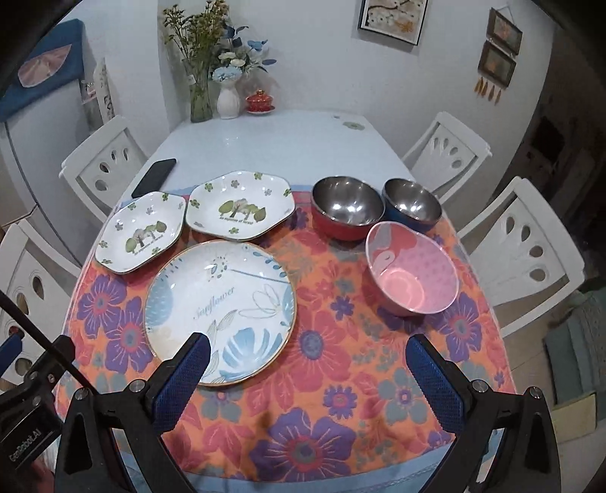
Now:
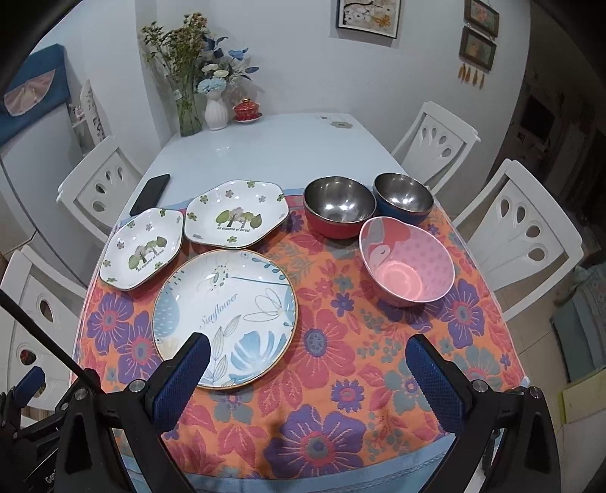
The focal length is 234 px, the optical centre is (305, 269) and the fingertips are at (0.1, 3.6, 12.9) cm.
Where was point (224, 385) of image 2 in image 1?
[214, 382]
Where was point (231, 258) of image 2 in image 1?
[232, 250]
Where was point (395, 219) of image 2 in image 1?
[402, 226]
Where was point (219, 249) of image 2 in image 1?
[220, 240]
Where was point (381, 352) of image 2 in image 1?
[377, 360]
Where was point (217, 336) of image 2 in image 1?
[211, 329]
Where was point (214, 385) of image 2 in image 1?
[204, 380]
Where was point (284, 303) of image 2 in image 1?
[282, 301]
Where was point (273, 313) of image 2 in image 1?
[270, 311]
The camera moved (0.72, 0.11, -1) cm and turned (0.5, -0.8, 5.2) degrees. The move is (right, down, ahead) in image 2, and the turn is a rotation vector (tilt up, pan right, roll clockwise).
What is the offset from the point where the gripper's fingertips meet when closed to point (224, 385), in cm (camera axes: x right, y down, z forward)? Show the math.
Same point in image 1: (214, 382)
Lens distortion: too large to triangulate
Depth by eye ~ 22.4 cm
Right of the camera ~ -8.9 cm
Down from the camera ~ 12.8 cm
Offset = (right, down, depth) - fingertips = (-8.9, 12.8, 22.4) - (0.1, 3.6, 12.9) = (-9.0, 9.2, 9.5) cm
Between the fingers? no
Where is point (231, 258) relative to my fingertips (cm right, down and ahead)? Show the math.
Same point in image 1: (232, 250)
Lens distortion: small
Corrected for the turn = (232, 250) rotated by (-0.5, 0.8, -5.2) degrees = (234, 259)
Parallax in x = 234 - 231 = 3 px, too small to triangulate
Depth by eye ~ 33.8 cm
Right of the camera ~ -10.9 cm
Down from the camera ~ -1.7 cm
Offset = (right, down, depth) - fingertips = (-10.9, -1.7, 33.8) - (0.1, 3.6, 12.9) = (-11.0, -5.3, 20.9) cm
Between the fingers? no
